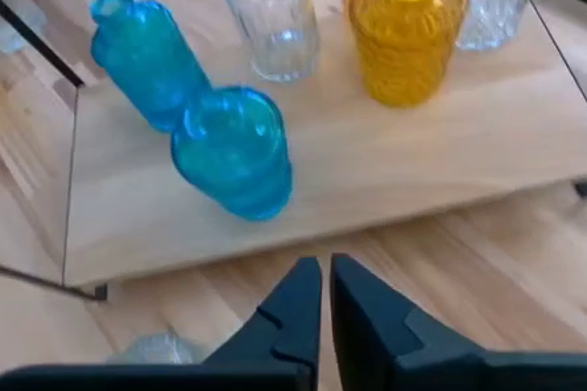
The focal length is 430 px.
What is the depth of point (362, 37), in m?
0.276
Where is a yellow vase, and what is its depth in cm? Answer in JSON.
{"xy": [408, 7], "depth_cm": 24.7}
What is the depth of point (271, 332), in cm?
6.6
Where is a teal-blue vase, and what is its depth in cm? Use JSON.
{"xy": [144, 54], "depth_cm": 29.0}
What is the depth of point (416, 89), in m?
0.304
